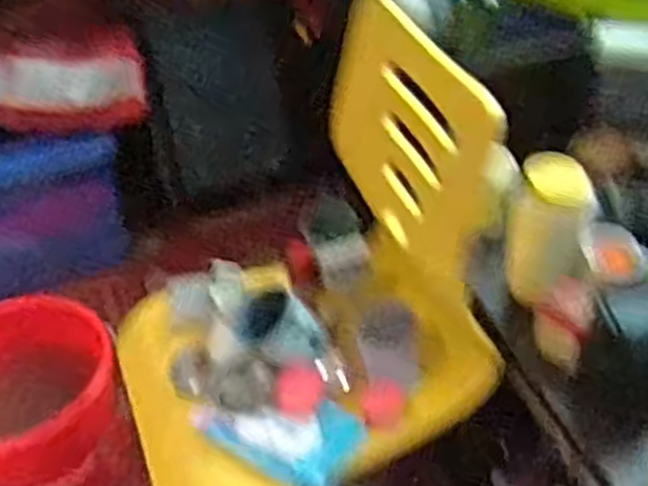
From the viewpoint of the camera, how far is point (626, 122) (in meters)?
1.36

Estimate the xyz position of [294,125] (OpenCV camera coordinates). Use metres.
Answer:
(-0.074, -0.298, 2.129)

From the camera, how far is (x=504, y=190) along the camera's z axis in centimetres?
115.7

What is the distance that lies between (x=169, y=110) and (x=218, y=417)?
44.99 inches

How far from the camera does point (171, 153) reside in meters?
2.15

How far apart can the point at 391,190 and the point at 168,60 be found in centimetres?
107.4

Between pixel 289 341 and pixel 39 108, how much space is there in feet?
3.82

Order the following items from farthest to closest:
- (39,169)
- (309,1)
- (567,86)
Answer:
(39,169), (309,1), (567,86)

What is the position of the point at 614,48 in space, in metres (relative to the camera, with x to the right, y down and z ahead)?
(0.469, -0.313, 1.310)

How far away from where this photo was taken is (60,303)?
5.348ft

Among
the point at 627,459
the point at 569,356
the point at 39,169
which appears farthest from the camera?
the point at 39,169

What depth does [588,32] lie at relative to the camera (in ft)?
4.31

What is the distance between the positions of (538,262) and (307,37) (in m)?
0.98

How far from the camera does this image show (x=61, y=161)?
211.6cm

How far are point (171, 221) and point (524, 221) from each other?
129.8cm

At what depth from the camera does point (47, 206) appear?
7.096 ft

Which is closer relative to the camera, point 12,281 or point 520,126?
point 520,126

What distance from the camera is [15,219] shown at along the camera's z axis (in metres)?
2.16

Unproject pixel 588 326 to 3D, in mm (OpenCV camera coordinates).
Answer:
(334, 106, 1041)

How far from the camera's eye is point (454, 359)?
1.10 metres

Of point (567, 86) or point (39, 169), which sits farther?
point (39, 169)

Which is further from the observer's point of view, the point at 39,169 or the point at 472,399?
the point at 39,169

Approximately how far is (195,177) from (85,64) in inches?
15.33
